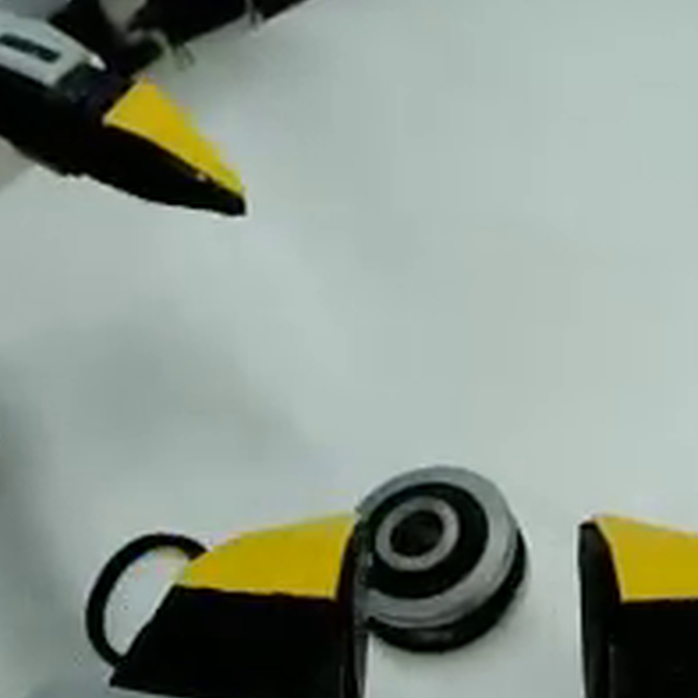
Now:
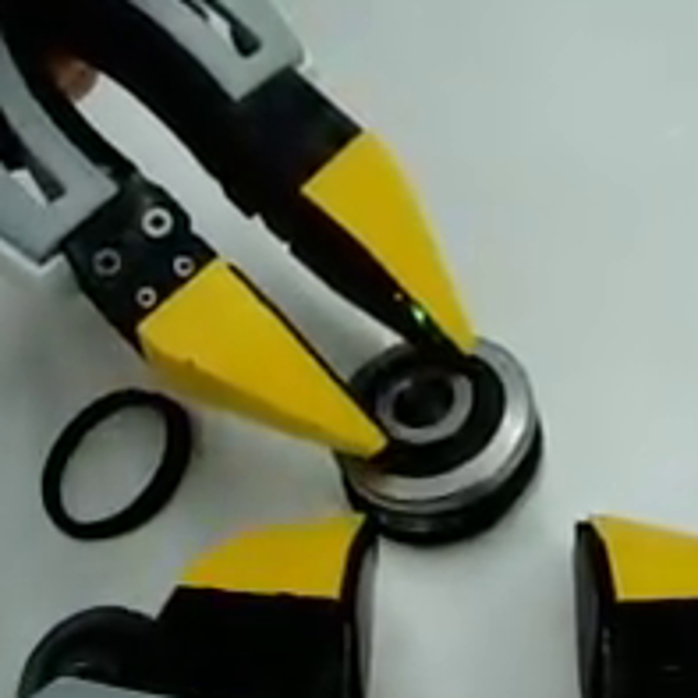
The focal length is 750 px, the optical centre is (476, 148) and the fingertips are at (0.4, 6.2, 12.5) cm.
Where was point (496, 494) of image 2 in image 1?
[486, 606]
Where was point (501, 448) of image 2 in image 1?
[488, 564]
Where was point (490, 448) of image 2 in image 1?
[479, 566]
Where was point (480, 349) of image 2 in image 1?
[463, 480]
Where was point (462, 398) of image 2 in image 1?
[450, 527]
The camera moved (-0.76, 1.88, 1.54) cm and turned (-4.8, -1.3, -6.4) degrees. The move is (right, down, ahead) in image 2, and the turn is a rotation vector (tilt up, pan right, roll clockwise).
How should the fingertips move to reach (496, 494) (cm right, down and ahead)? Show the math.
Same point in image 1: (486, 606)
Lens distortion: too large to triangulate
Depth by eye ≈ 12.9 cm
Right of the camera ≈ 0.4 cm
Down from the camera ≈ 6.4 cm
Offset = (right, down, depth) - fingertips = (0.4, 6.4, 12.9) - (0.4, 6.2, 12.5) = (0.0, 0.2, 0.4) cm
If I closed now, would that point be between the fingertips? yes
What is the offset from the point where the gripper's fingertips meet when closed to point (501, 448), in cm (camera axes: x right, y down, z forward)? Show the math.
Same point in image 1: (488, 564)
Lens distortion: too large to triangulate
Depth by eye ≈ 13.1 cm
Right of the camera ≈ 0.5 cm
Down from the camera ≈ 5.5 cm
Offset = (right, down, depth) - fingertips = (0.5, 5.5, 13.1) - (0.4, 6.2, 12.5) = (0.1, -0.7, 0.6) cm
If I closed now, would that point be between the fingertips? maybe
